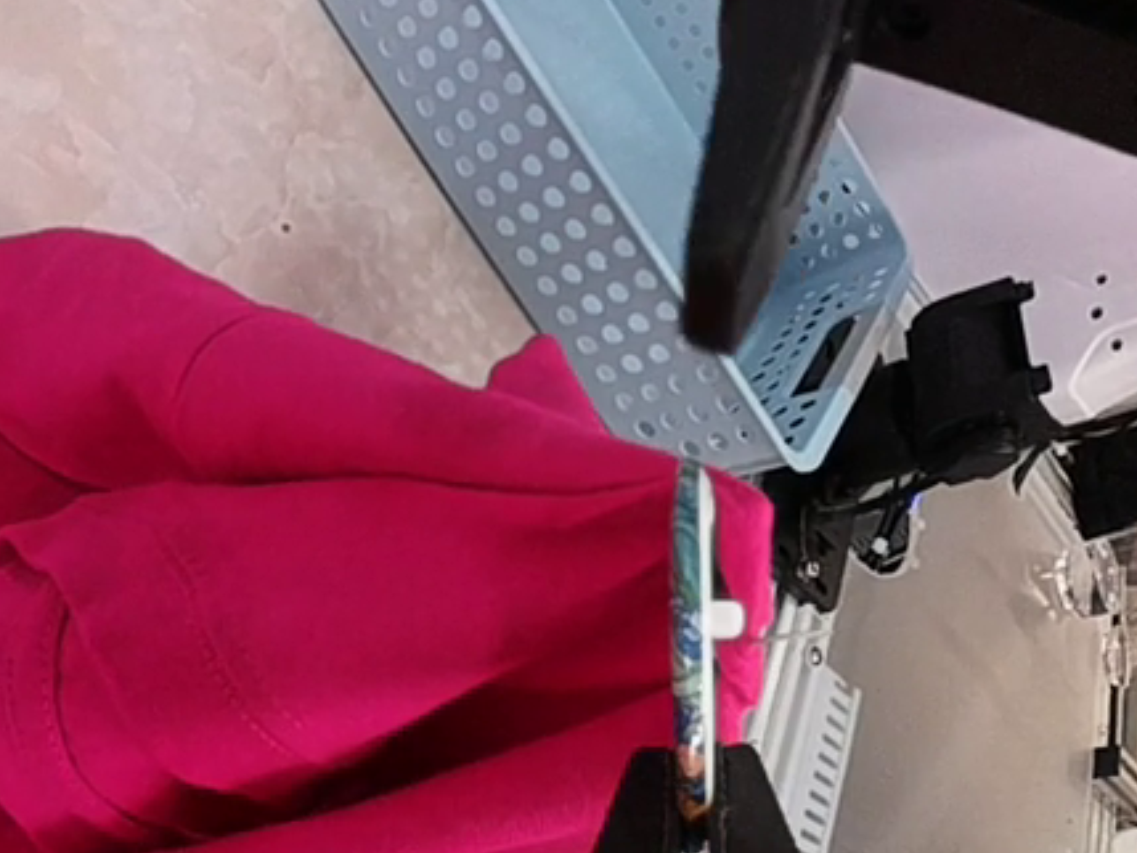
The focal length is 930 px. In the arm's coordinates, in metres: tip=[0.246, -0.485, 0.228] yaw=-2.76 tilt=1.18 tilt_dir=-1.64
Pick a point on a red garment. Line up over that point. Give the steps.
Red garment: pixel (245, 631)
Where the gripper would land: (529, 786)
Error right in the image ≈ -0.031 m
Error up in the image ≈ 0.018 m
Image right, in the arm's axes = (cos(yaw), sin(yaw)) = (cos(-2.76), sin(-2.76)) = (-0.928, -0.372)
Image up, in the arm's axes = (-sin(yaw), cos(yaw)) = (0.372, -0.928)
Move = error right × image right + error up × image up = -0.031 × (-0.928, -0.372) + 0.018 × (0.372, -0.928) = (0.035, -0.005) m
Goal = tip + move = (0.246, -0.485) + (0.035, -0.005) = (0.281, -0.490) m
Length of the move = √(0.035² + (-0.005)²) = 0.035 m
Already lined up (within 0.02 m)? 0.035 ≥ 0.02, so no
